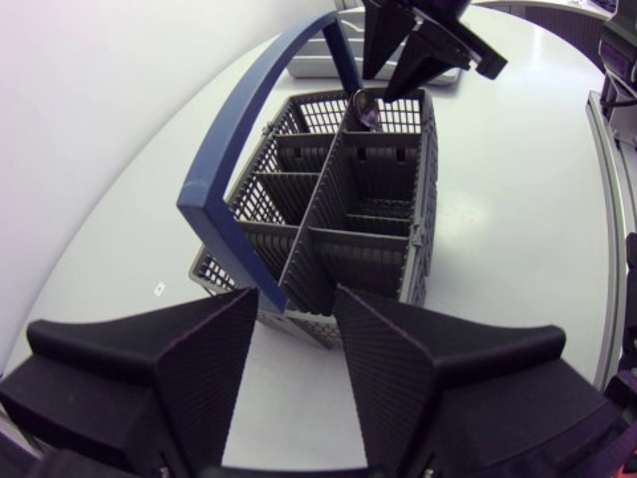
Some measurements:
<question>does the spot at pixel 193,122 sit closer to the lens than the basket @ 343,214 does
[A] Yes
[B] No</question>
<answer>B</answer>
